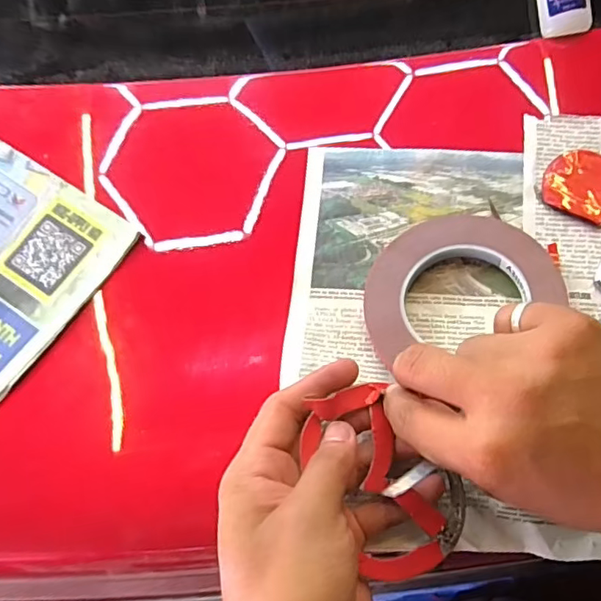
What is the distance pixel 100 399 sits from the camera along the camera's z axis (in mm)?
370

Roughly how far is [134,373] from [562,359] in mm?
268

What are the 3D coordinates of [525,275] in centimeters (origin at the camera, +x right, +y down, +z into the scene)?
(14.5, -1.6, 32.5)

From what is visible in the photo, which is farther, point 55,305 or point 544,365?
point 55,305

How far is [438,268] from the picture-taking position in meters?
0.355

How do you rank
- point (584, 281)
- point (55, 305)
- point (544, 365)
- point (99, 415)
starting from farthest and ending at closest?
point (55, 305), point (99, 415), point (584, 281), point (544, 365)

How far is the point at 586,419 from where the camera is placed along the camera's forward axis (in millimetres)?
200

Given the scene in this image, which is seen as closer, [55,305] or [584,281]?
[584,281]

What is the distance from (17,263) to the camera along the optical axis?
0.423 m

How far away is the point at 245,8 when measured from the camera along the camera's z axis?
453 mm

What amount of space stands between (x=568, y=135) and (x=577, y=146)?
0.034 ft

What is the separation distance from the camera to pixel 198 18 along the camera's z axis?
461mm

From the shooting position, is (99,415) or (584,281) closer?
(584,281)

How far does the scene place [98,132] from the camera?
44.9 centimetres

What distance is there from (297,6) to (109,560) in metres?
0.411

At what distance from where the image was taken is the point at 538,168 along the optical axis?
0.365 metres

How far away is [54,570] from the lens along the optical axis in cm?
34.2

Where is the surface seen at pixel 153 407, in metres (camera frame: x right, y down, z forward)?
(-0.088, 0.070, 0.359)

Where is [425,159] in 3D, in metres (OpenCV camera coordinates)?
(0.093, -0.099, 0.386)

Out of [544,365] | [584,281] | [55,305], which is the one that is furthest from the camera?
[55,305]

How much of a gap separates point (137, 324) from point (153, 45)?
230 millimetres

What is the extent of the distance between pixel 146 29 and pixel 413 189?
9.84 inches

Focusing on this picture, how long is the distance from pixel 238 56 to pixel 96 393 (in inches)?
10.84
